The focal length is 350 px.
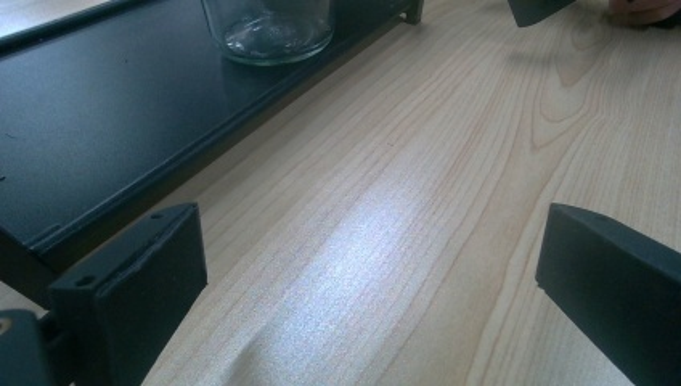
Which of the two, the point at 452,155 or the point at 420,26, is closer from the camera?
the point at 452,155

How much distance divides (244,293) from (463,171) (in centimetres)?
11.5

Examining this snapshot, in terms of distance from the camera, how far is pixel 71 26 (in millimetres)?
256

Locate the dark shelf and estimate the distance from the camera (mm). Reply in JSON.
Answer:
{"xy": [113, 113], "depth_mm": 184}

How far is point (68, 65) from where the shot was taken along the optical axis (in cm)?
22.1

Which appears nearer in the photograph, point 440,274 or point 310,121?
point 440,274

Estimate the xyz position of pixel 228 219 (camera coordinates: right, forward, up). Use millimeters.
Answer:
(-49, 154, -12)

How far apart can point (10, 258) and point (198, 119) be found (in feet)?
0.315

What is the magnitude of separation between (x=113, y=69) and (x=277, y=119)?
0.111 metres

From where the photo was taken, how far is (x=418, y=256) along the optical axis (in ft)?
0.458

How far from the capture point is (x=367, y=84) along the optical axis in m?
0.224

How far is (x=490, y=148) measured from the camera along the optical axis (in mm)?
181

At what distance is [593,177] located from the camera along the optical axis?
165 mm

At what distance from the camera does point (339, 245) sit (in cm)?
14.4

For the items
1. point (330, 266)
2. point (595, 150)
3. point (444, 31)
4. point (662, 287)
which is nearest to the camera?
point (662, 287)

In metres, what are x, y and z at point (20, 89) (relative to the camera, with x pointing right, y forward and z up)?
(-0.188, 0.203, 0.061)

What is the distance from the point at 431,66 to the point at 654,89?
135 mm

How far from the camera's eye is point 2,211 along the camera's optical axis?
141 millimetres
